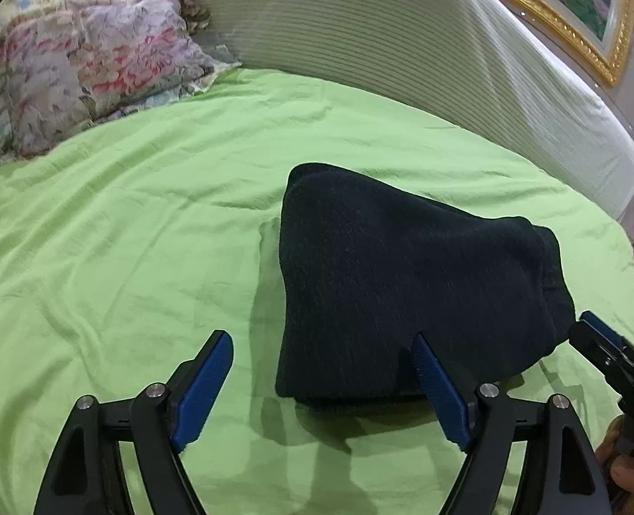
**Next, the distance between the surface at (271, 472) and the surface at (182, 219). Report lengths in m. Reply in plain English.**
Best guess: 0.203 m.

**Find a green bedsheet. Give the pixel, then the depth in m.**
(127, 228), 0.196 m

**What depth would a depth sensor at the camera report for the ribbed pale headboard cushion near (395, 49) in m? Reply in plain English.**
The ribbed pale headboard cushion near (395, 49) sits about 0.379 m away.

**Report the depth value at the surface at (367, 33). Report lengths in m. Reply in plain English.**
Approximately 0.367 m.

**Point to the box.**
I don't see the box anywhere in the frame.

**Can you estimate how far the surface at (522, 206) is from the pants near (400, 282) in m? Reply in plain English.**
About 0.388 m.

